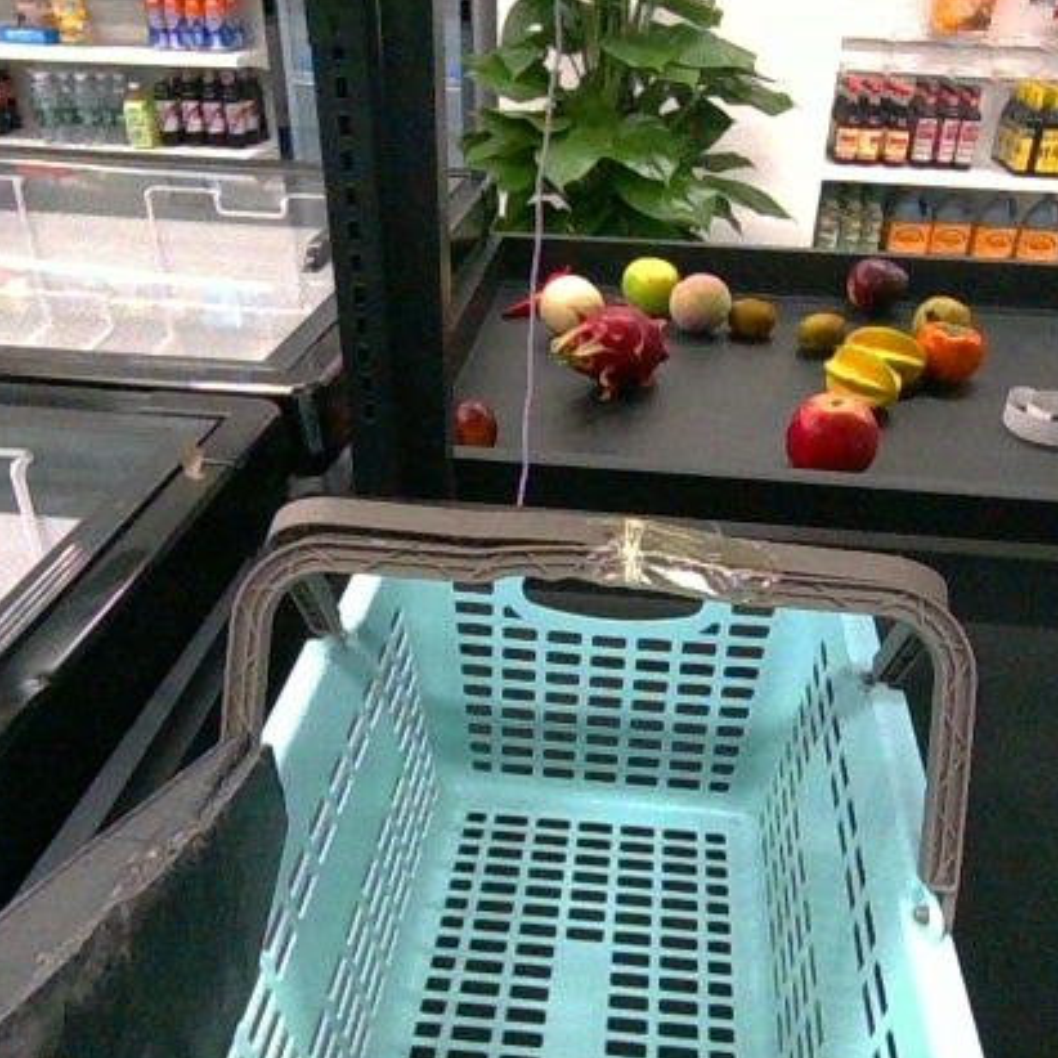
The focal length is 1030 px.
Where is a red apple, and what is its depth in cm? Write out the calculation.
Pixel: (835, 428)
Opposite edges: (789, 428), (879, 434)
Span in the image = √((879 − 789)² + (434 − 428)²) = 90 px
Physical span ≈ 9.4 cm
Depth = focal length × physical span ÷ span in the image = 1030 × 9.4 ÷ 90 = 107.6 cm
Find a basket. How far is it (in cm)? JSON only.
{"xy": [606, 912], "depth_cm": 62.5}
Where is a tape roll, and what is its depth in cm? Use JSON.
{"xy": [1054, 420], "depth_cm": 122.7}
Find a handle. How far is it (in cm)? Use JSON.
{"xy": [320, 536], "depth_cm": 40.5}
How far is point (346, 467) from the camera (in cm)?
95.3
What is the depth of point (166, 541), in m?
0.69
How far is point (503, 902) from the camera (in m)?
0.63
